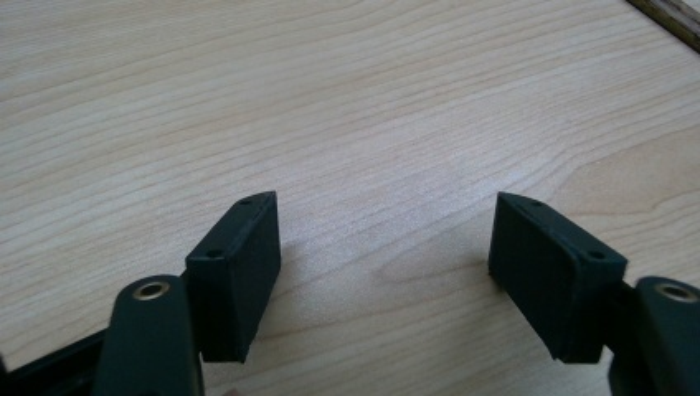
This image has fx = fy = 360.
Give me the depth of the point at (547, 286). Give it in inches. 2.8 inches.
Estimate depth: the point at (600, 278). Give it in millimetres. 62 millimetres.
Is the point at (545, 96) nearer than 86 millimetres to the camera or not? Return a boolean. False
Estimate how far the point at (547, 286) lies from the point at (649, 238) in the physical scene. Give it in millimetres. 68 millimetres.
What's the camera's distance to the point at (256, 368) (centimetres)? 9.3 centimetres.
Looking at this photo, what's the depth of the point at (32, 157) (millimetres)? 127 millimetres.
